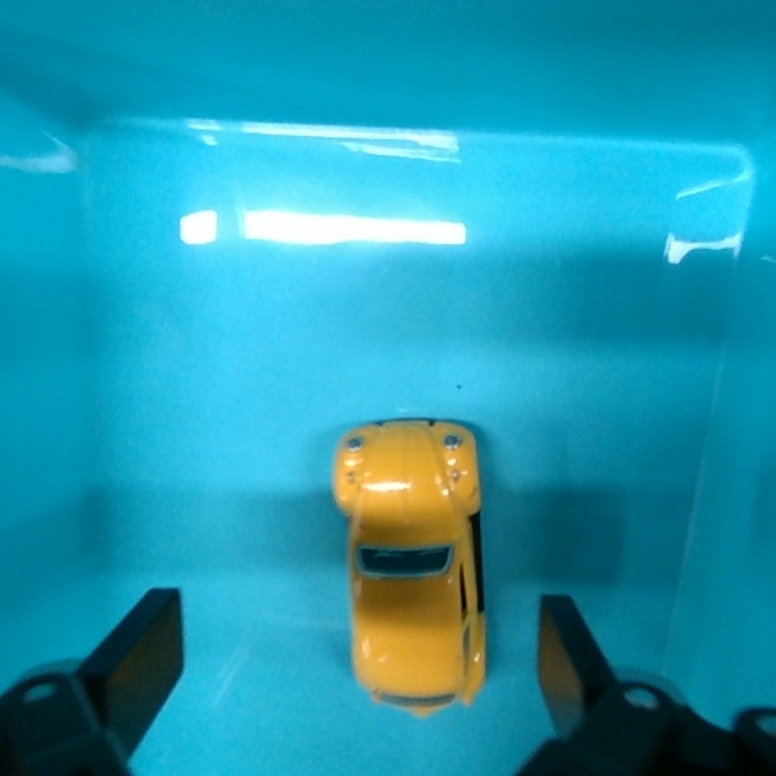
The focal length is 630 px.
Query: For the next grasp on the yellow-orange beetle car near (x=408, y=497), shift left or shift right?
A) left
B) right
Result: B
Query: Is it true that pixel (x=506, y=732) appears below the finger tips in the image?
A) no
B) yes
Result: B
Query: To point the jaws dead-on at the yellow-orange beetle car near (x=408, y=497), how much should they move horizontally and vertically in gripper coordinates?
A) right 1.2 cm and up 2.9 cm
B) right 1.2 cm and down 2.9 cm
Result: A
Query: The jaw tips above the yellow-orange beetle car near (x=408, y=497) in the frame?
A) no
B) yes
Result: A
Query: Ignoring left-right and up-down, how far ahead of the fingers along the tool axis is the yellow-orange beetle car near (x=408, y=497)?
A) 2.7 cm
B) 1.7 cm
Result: A
